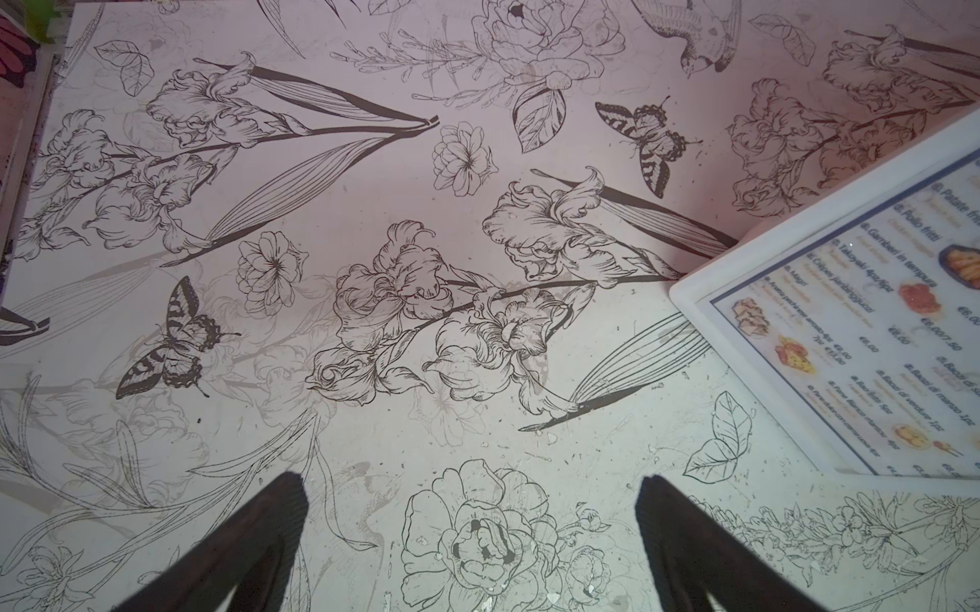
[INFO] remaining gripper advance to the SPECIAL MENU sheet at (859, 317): 9.7 cm
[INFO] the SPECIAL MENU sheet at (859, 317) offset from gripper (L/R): Right: 20.6 cm
